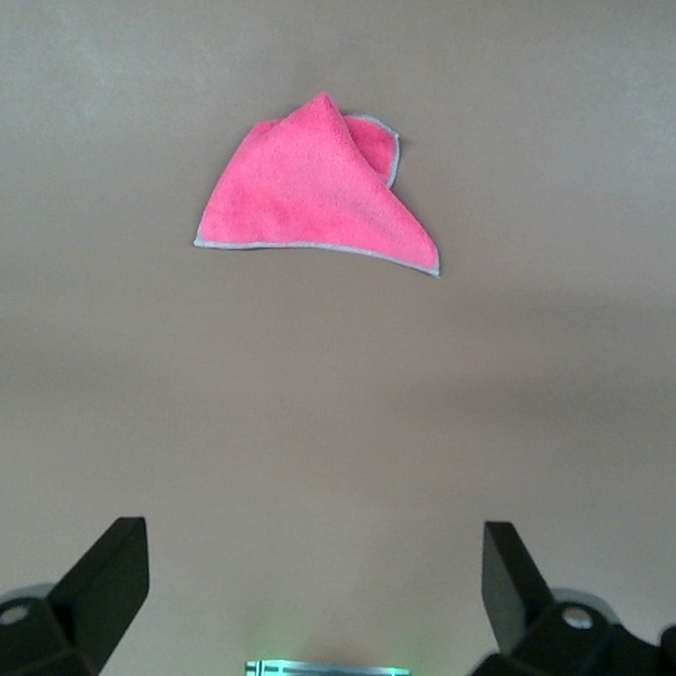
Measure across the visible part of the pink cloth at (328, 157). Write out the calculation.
Real span ≈ 12.6 cm
Edges: (317, 247), (335, 105)
Apparent span = √((335 − 317)² + (247 − 105)²) = 143 px
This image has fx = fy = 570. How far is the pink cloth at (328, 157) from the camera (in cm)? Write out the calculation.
Distance from the camera = focal length × real span ÷ apparent span = 570 × 12.6 ÷ 143 = 50.2 cm
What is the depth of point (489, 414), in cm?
58.5
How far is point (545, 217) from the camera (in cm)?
52.8
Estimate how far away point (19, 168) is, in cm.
51.3
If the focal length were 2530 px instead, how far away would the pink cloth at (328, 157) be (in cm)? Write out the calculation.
Distance from the camera = focal length × real span ÷ apparent span = 2530 × 12.6 ÷ 143 = 222.9 cm
